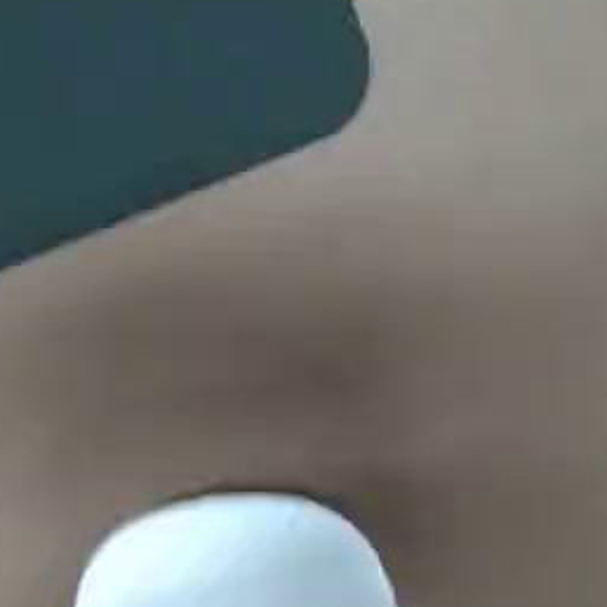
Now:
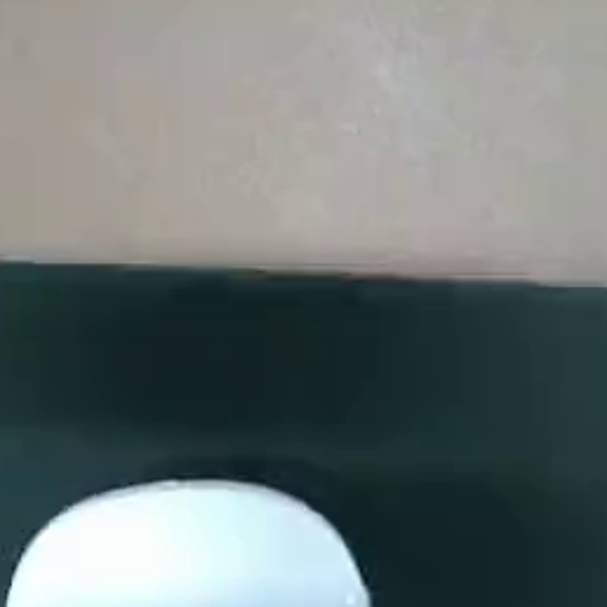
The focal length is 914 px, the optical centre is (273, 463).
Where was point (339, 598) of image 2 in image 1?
moved
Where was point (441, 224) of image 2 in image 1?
out of view
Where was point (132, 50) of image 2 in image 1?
out of view
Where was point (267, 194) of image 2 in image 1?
out of view
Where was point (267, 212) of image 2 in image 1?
out of view
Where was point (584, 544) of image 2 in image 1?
out of view
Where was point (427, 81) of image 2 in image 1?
out of view
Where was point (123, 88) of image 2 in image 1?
out of view
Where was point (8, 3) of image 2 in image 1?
out of view
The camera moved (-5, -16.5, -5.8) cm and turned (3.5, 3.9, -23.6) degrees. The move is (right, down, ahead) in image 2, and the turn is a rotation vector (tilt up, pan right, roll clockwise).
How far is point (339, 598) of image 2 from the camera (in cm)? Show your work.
In image 1: it moved, so can't triangulate
Depth ≈ 12.8 cm
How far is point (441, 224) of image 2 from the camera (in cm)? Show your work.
In image 1: out of view, so can't triangulate
Depth ≈ 16.7 cm
